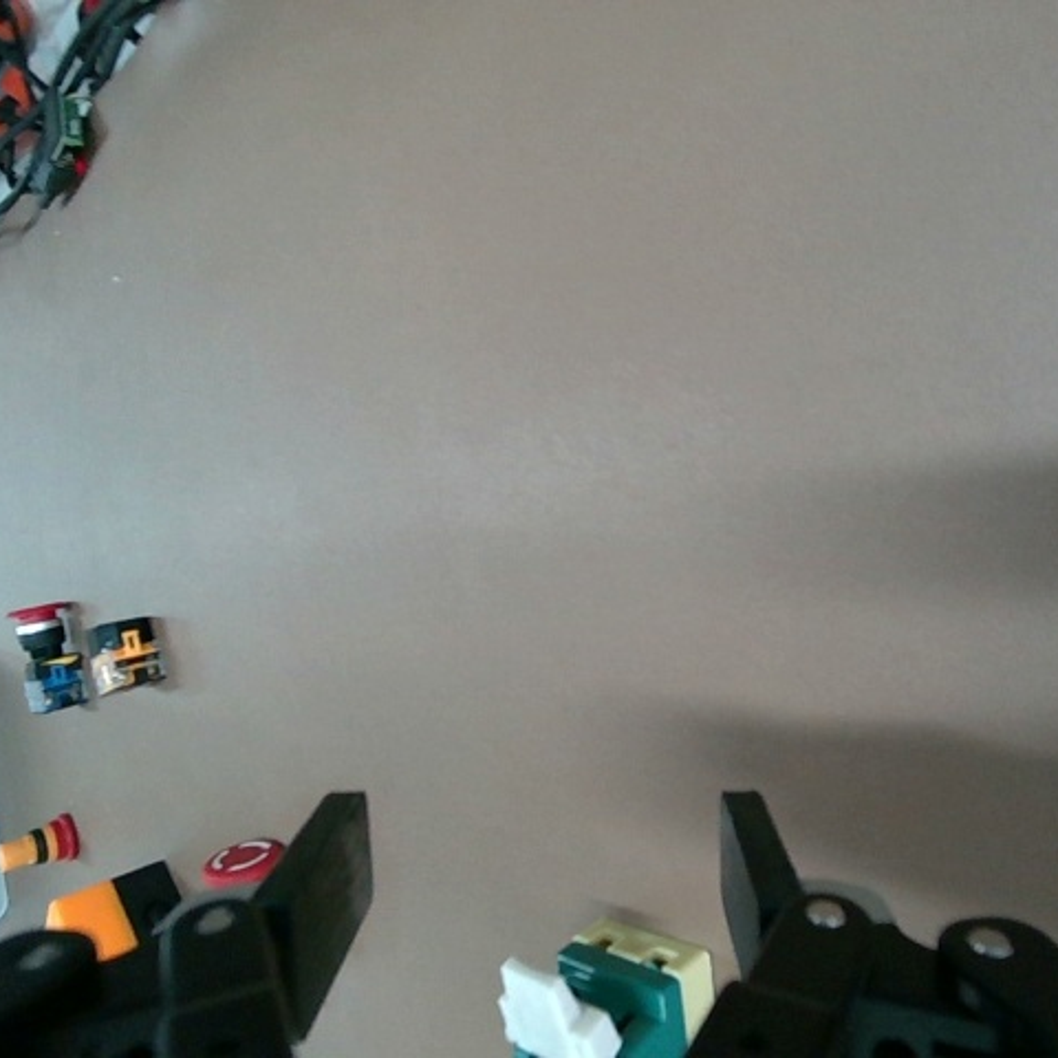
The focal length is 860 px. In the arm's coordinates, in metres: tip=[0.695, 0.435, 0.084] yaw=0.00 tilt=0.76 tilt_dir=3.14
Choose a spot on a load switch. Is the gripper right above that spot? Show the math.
Load switch: at (624, 990)
Where the gripper would land: (789, 723)
Error right in the picture ≈ -0.038 m
Error up in the picture ≈ -0.083 m
Picture right, in the arm's axes = (cos(yaw), sin(yaw)) = (cos(0.00), sin(0.00)) = (1.000, 0.000)
Picture up, in the arm's axes = (-sin(yaw), cos(yaw)) = (0.000, 1.000)
Move = error right * picture right + error up * picture up = -0.038 * (1.000, 0.000) + (-0.083) * (0.000, 1.000) = (-0.038, -0.083) m
Target = tip + move = (0.695, 0.435) + (-0.038, -0.083) = (0.657, 0.352) m
Length of the move = sqrt((-0.038)^2 + (-0.083)^2) = 0.091 m
Lined up (within 0.02 m)? 0.091 >= 0.02, so no
